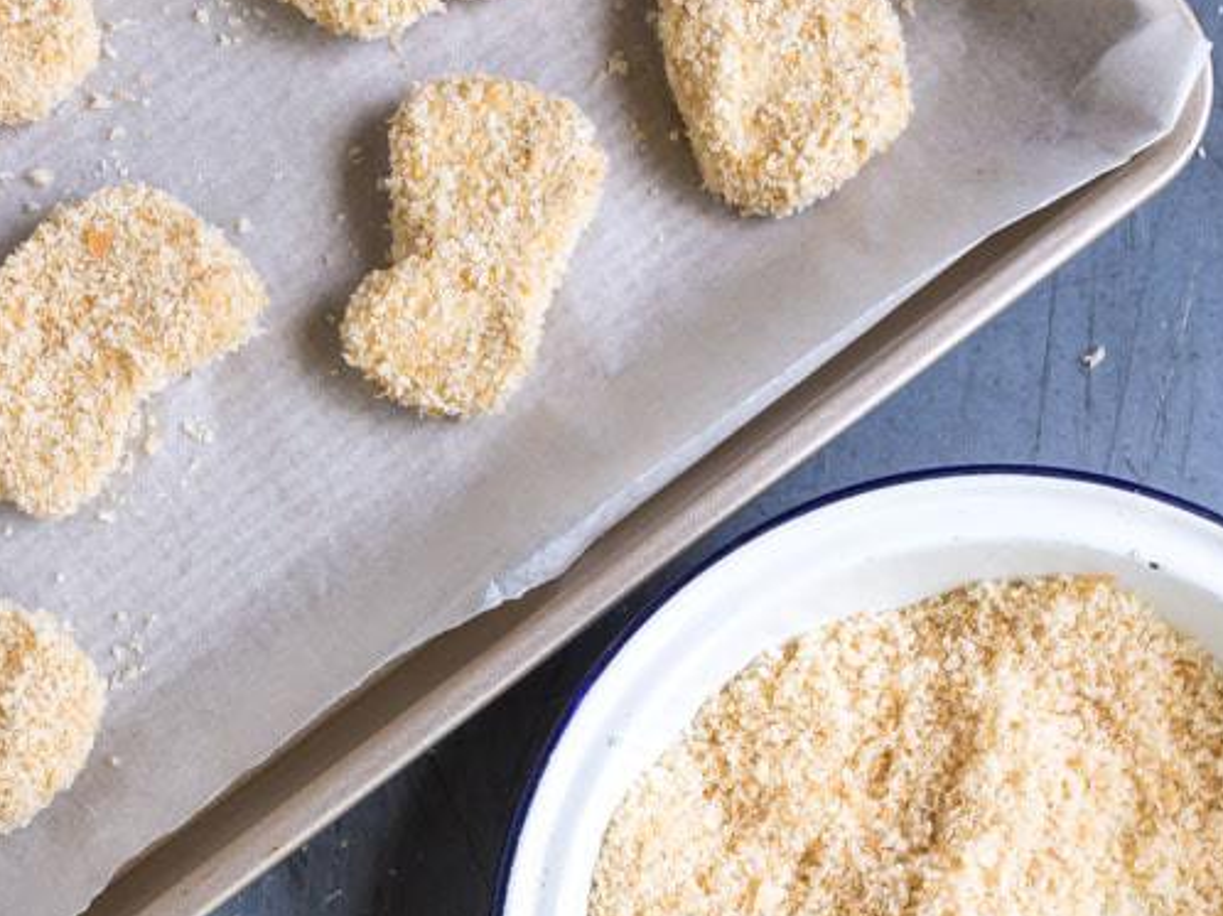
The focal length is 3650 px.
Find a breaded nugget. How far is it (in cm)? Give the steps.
Location: (470, 241)
Edges: (418, 408), (524, 87)
Apparent size = √((524 − 418)² + (408 − 87)²) = 338 px
Physical size ≈ 5.7 cm
Distance from the camera = focal length × physical size ÷ apparent size = 3650 × 5.7 ÷ 338 = 61.6 cm
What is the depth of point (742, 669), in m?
0.644
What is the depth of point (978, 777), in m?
0.634
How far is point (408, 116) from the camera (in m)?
0.621
